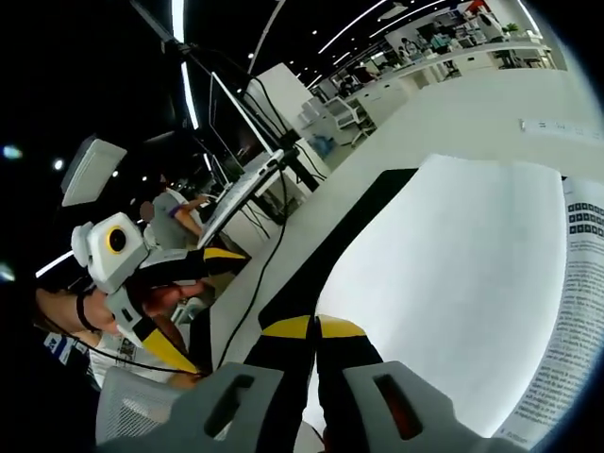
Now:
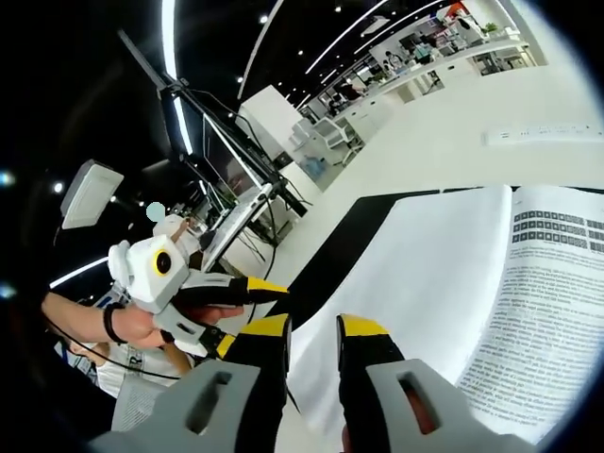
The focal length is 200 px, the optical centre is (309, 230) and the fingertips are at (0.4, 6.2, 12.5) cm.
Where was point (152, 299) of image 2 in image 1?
[106, 279]
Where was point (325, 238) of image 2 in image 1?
[345, 211]
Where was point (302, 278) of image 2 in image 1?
[315, 258]
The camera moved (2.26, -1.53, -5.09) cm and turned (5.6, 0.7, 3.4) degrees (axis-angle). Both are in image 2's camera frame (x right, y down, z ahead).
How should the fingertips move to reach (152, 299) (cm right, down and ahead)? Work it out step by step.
Same point in image 1: (106, 279)
Lens distortion: too large to triangulate
Depth by eye ≈ 14.0 cm
Right of the camera ≈ -15.3 cm
Down from the camera ≈ 6.7 cm
Offset = (right, down, depth) - fingertips = (-15.3, 6.7, 14.0) - (0.4, 6.2, 12.5) = (-15.7, 0.5, 1.5) cm
Between the fingers? no
